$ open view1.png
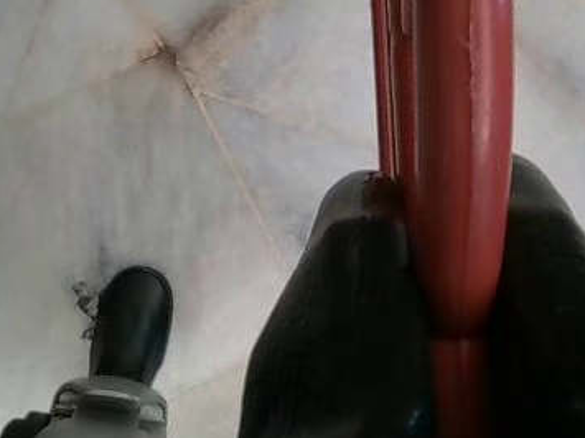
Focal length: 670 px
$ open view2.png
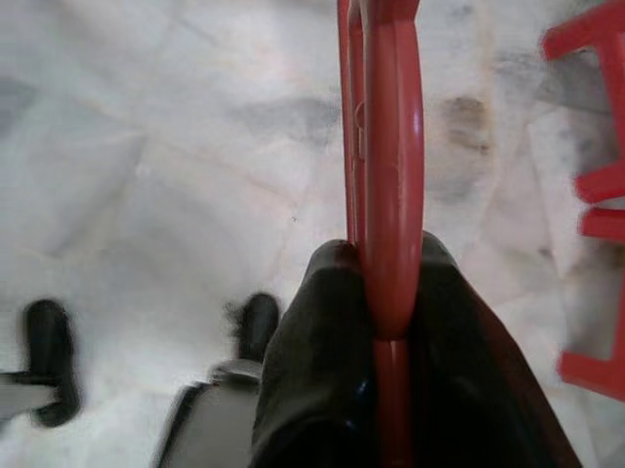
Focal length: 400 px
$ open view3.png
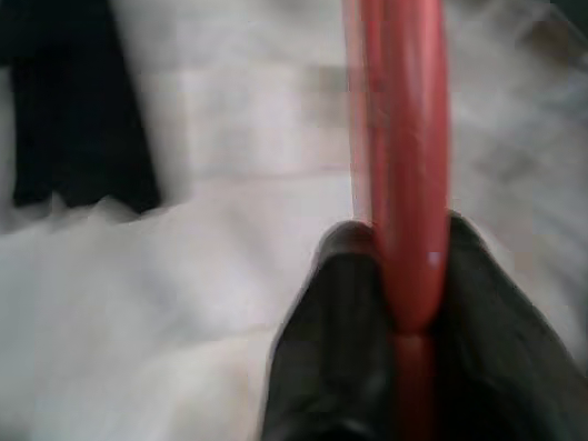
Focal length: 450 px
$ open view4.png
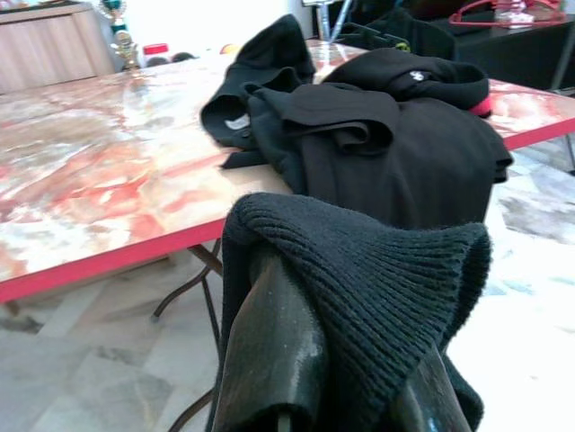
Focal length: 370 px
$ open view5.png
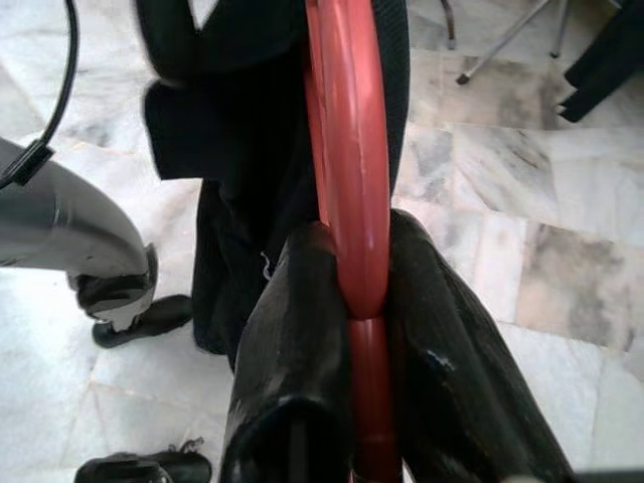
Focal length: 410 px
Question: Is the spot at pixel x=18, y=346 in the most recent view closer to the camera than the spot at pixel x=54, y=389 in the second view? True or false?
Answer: False.

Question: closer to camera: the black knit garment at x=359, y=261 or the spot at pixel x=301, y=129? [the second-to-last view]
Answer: The black knit garment at x=359, y=261.

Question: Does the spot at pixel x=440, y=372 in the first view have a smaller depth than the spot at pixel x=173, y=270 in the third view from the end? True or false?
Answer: True.

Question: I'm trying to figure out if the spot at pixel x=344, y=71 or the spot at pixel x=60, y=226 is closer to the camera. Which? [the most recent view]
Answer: The spot at pixel x=344, y=71.

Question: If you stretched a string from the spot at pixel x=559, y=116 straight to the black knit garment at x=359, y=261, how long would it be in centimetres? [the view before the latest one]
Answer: About 46.1cm.

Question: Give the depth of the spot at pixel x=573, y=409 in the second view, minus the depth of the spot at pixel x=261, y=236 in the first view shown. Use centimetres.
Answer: 11.1cm.

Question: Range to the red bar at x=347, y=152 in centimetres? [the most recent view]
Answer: About 6.1cm.

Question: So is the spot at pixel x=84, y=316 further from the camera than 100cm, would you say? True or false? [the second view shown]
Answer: False.

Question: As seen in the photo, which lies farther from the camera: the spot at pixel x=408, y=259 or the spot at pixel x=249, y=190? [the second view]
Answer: The spot at pixel x=249, y=190.

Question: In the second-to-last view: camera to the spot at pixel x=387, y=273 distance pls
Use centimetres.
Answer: About 6.3cm.

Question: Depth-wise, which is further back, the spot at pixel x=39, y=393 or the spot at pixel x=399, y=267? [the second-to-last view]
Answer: The spot at pixel x=39, y=393.

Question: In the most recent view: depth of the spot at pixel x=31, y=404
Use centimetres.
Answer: About 73.4cm.

